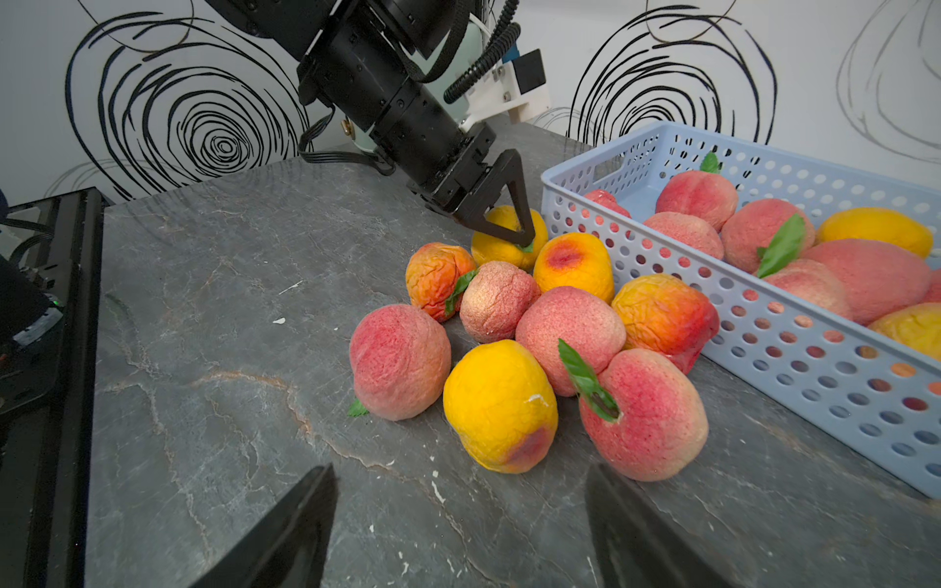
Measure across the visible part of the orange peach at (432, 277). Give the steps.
Physical span ≈ 4.7 cm
Endpoints: (406, 267), (455, 286)
Apparent span = √((455 − 406)² + (286 − 267)²) = 53 px
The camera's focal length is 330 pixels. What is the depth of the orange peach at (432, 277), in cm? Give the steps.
Depth = focal length × physical span ÷ apparent span = 330 × 4.7 ÷ 53 = 29.3 cm
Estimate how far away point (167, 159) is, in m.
0.535
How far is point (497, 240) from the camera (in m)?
0.303
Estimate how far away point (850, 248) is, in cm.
25.8
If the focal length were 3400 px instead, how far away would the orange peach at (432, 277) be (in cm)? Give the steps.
Depth = focal length × physical span ÷ apparent span = 3400 × 4.7 ÷ 53 = 301.5 cm
